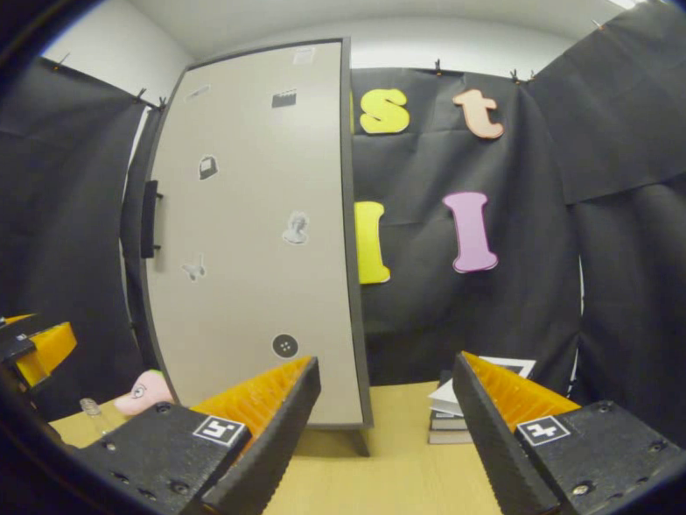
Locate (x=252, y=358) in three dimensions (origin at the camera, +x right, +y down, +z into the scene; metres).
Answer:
(-0.150, 0.182, 0.407)

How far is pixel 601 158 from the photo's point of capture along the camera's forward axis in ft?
1.549

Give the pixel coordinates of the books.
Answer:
(457, 423)

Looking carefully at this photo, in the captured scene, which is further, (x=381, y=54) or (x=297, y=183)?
(x=381, y=54)

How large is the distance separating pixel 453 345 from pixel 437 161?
76.2 cm

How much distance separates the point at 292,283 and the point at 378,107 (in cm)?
88.6

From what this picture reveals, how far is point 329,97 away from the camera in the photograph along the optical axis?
40.9 cm

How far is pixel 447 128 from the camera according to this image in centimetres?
89.5

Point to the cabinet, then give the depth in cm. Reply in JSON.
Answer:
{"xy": [258, 236], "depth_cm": 41.2}

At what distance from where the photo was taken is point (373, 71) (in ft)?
3.003

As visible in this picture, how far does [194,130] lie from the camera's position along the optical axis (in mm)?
427

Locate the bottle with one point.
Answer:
(90, 412)

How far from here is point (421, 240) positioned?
3.018 feet

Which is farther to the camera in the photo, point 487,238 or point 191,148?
point 487,238

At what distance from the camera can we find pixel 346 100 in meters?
0.398

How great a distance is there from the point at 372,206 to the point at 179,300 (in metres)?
0.701

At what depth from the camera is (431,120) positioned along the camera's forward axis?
35.92 inches

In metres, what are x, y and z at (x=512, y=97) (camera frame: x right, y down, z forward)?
(0.644, -0.727, 0.782)

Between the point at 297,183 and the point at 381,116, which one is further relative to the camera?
the point at 381,116

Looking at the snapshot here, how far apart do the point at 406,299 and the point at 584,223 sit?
0.672 meters
